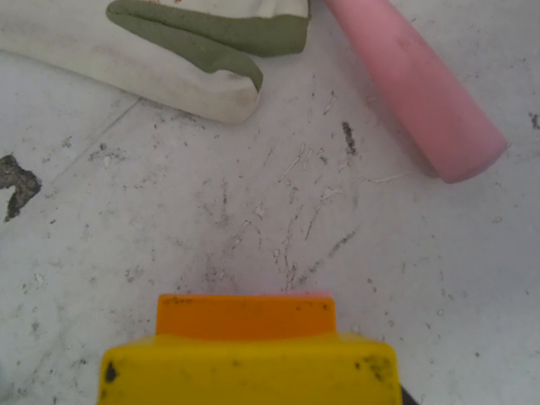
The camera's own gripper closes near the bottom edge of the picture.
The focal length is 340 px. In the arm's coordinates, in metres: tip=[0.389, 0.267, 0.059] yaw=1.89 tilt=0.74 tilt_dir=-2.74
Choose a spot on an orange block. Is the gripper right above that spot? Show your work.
Orange block: at (195, 316)
Where the gripper would land: (248, 388)
Error right in the picture ≈ -0.017 m
Error up in the picture ≈ 0.017 m
Picture right, in the arm's axes = (cos(yaw), sin(yaw)) = (cos(1.89), sin(1.89)) = (-0.314, 0.949)
Picture up, in the arm's axes = (-sin(yaw), cos(yaw)) = (-0.949, -0.314)
Move = error right × picture right + error up × picture up = -0.017 × (-0.314, 0.949) + 0.017 × (-0.949, -0.314) = (-0.011, -0.021) m
Goal = tip + move = (0.389, 0.267) + (-0.011, -0.021) = (0.378, 0.246) m
Length of the move = √((-0.011)² + (-0.021)²) = 0.024 m
Lined up (within 0.02 m)? 0.024 ≥ 0.02, so no
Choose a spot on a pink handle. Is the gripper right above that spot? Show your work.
Pink handle: at (462, 144)
Where the gripper would land: (248, 388)
Error right in the picture ≈ 0.078 m
Error up in the picture ≈ 0.073 m
Picture right, in the arm's axes = (cos(yaw), sin(yaw)) = (cos(1.89), sin(1.89)) = (-0.314, 0.949)
Picture up, in the arm's axes = (-sin(yaw), cos(yaw)) = (-0.949, -0.314)
Move = error right × picture right + error up × picture up = 0.078 × (-0.314, 0.949) + 0.073 × (-0.949, -0.314) = (-0.094, 0.051) m
Goal = tip + move = (0.389, 0.267) + (-0.094, 0.051) = (0.295, 0.318) m
Length of the move = √((-0.094)² + 0.051²) = 0.107 m
Lined up (within 0.02 m)? 0.107 ≥ 0.02, so no
